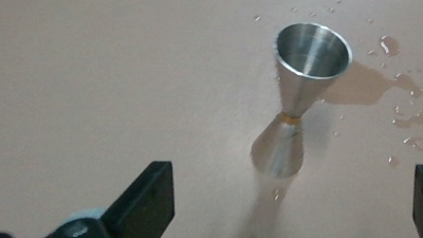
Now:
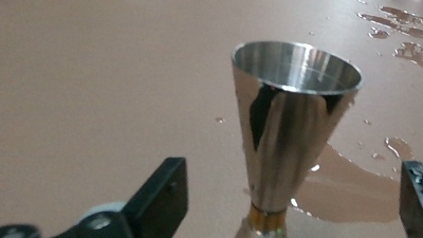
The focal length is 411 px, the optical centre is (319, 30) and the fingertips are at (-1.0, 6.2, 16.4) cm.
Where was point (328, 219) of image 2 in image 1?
[329, 101]
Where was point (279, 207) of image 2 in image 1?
[298, 115]
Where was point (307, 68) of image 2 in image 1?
[321, 38]
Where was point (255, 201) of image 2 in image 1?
[284, 110]
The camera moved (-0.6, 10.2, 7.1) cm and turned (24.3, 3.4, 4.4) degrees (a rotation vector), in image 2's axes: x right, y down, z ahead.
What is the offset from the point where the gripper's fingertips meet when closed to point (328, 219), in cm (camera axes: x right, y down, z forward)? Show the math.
In image 1: (329, 101)
Lens distortion: small
Without the rotation = (329, 101) rotated by (-24.3, -3.4, -4.4) degrees = (318, 308)
Parallax in y = 308 - 219 = 89 px
Pixels from centre = 308 - 30 = 278 px
Depth = (focal length · move down - pixels from centre · move ahead) / parallax = (411 · 10.2 - 278 · 7.1) / 89 = (4192.2 - 1973.8) / 89 = 2218.4 / 89 = 24.9 cm
Right of the camera ≈ 0.5 cm
Down from the camera ≈ 11.6 cm
Offset = (right, down, depth) - fingertips = (0.5, 11.6, 24.9) - (-1.0, 6.2, 16.4) = (1.5, 5.4, 8.5) cm
Would the fingertips close on that exact spot? no
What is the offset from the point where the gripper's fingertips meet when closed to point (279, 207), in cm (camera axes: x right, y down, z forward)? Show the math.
In image 1: (298, 115)
Lens distortion: small
Without the rotation = (298, 115) rotated by (-24.3, -3.4, -4.4) degrees = (282, 332)
Parallax in y = 332 - 207 = 125 px
Pixels from centre = 332 - 30 = 302 px
Depth = (focal length · move down - pixels from centre · move ahead) / parallax = (411 · 10.2 - 302 · 7.1) / 125 = (4192.2 - 2144.2) / 125 = 2048 / 125 = 16.4 cm
Right of the camera = (x - centre x) · depth / focal length = (279 - 319) · 16.4 / 411 = -1.6 cm
Down from the camera = (y - centre y) · depth / focal length = (207 - 30) · 16.4 / 411 = 7.1 cm
Offset = (right, down, depth) - fingertips = (-1.6, 7.1, 16.4) - (-1.0, 6.2, 16.4) = (-0.6, 0.9, 0.0) cm
Would the fingertips close on that exact spot? yes
